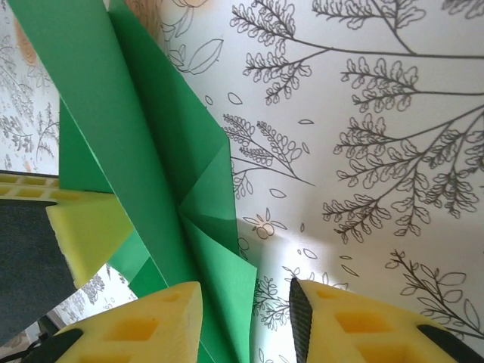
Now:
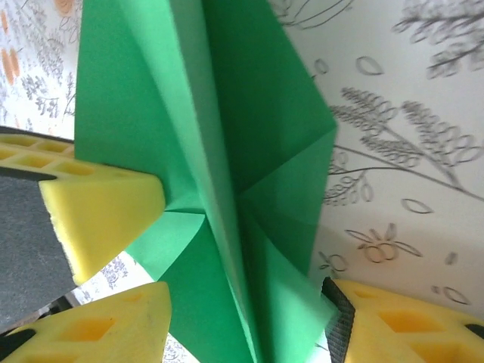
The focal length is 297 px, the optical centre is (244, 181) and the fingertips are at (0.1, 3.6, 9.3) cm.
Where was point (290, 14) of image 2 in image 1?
[185, 65]
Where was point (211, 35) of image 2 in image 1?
[134, 82]
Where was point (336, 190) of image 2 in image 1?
[232, 188]
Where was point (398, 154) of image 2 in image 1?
[261, 158]
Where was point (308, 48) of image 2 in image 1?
[199, 88]
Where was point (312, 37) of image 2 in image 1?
[200, 80]
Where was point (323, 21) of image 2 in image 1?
[204, 69]
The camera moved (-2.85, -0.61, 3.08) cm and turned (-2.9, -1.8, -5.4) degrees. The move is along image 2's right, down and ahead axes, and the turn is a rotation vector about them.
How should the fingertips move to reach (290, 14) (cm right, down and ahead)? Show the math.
Same point in image 1: (185, 65)
Lens distortion: small
Without the rotation = (185, 65) rotated by (2.9, 1.8, 5.4) degrees = (205, 43)
Shift in x = 205 - 290 = -85 px
Pixels from centre = 205 - 244 = -39 px
Depth = (focal length * move right - pixels from centre * move ahead) / shift = (297 * (-2.85) - (-39) * 3.08) / (-85) = (-846.45 - (-120.12)) / (-85) = -726.33 / (-85) = 8.5 cm
Right of the camera = (x - centre x) * depth / focal length = (290 - 244) * 8.5 / 297 = 1.3 cm
Down from the camera = (y - centre y) * depth / focal length = (14 - 181) * 8.5 / 297 = -4.8 cm
From the fingertips = (right, down, depth) - fingertips = (1.3, -4.8, 8.5) - (0.1, 3.6, 9.3) = (1.2, -8.4, -0.8) cm
Between the fingers? no
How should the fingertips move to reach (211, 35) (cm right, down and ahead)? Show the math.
Same point in image 1: (134, 82)
Lens distortion: small
Without the rotation = (134, 82) rotated by (2.9, 1.8, 5.4) degrees = (153, 57)
Shift in x = 153 - 211 = -58 px
Pixels from centre = 153 - 244 = -91 px
Depth = (focal length * move right - pixels from centre * move ahead) / shift = (297 * (-2.85) - (-91) * 3.08) / (-58) = (-846.45 - (-280.28)) / (-58) = -566.17 / (-58) = 9.8 cm
Right of the camera = (x - centre x) * depth / focal length = (211 - 244) * 9.8 / 297 = -1.1 cm
Down from the camera = (y - centre y) * depth / focal length = (35 - 181) * 9.8 / 297 = -4.8 cm
From the fingertips = (right, down, depth) - fingertips = (-1.1, -4.8, 9.8) - (0.1, 3.6, 9.3) = (-1.2, -8.4, 0.5) cm
Between the fingers? no
